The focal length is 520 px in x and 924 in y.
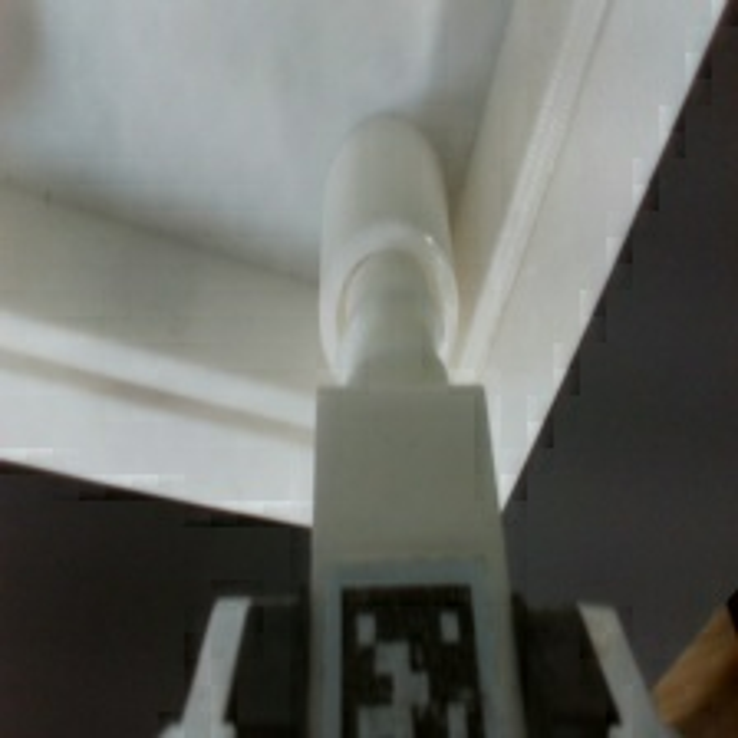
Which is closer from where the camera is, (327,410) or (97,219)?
(327,410)

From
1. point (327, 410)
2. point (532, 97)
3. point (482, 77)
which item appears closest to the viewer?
point (327, 410)

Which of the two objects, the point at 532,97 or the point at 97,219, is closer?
the point at 532,97

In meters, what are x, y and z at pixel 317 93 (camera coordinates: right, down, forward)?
(-0.014, -0.037, 0.128)

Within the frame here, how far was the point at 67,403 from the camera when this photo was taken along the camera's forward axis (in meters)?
0.13

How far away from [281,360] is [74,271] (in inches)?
2.06

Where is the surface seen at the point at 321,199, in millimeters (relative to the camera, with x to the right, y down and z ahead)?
(-14, -25, 141)

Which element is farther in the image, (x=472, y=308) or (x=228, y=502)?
(x=228, y=502)

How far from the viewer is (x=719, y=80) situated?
13.3 centimetres

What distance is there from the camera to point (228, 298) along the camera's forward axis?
5.55 inches

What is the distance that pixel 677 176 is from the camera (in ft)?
0.47

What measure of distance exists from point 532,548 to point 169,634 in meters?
0.16

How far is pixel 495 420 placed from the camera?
0.458 ft

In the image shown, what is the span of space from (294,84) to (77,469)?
0.08 m

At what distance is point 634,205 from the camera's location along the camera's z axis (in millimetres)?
113

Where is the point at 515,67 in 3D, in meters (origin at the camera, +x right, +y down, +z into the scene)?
(0.031, -0.037, 0.116)

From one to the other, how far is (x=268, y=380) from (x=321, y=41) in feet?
0.16

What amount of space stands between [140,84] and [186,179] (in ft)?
0.06

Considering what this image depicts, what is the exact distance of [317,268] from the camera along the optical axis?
0.491 ft

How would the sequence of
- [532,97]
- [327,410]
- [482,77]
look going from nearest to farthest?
[327,410], [532,97], [482,77]

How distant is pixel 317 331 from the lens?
14.3 centimetres

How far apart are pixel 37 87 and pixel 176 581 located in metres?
0.13

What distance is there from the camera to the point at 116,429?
135mm
